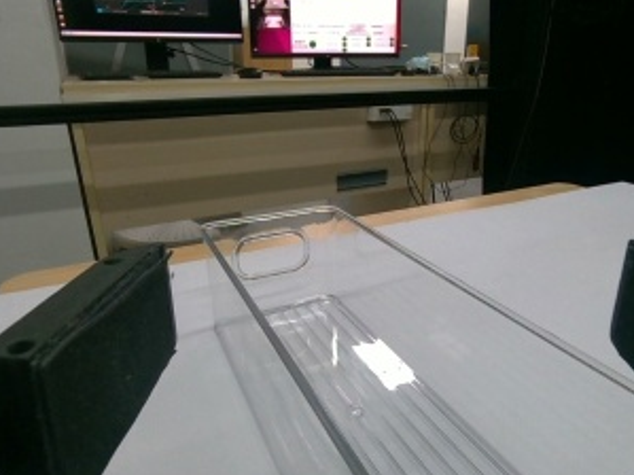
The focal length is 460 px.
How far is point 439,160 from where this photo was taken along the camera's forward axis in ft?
6.002

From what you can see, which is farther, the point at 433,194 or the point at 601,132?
the point at 433,194

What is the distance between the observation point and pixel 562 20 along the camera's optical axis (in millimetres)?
1376

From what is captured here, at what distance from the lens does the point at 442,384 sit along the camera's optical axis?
0.260 metres

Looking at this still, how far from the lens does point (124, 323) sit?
2.98 inches

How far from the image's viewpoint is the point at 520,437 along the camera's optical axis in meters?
0.208

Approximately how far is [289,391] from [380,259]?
0.408 feet

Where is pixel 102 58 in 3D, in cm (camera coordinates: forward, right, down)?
(190.7, -87.0, -73.2)

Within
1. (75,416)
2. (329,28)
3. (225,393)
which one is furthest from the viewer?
(329,28)

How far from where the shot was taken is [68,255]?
1.357 m

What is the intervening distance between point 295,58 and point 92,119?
101.8 cm

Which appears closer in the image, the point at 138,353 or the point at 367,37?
the point at 138,353

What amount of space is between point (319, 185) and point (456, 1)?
3.899 meters

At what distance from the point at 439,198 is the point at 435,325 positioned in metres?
1.722

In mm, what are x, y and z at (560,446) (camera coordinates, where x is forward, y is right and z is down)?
(184, 100, 86)

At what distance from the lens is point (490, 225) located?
0.511 metres

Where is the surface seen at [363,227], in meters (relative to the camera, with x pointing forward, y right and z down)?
(0.292, 0.030, -0.006)

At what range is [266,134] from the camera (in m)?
1.506

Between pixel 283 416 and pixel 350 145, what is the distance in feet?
4.924

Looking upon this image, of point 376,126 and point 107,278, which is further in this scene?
point 376,126

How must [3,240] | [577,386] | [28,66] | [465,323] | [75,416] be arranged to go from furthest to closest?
[3,240], [28,66], [465,323], [577,386], [75,416]

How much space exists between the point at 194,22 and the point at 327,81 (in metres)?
0.549

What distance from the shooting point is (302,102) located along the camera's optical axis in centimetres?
119.4
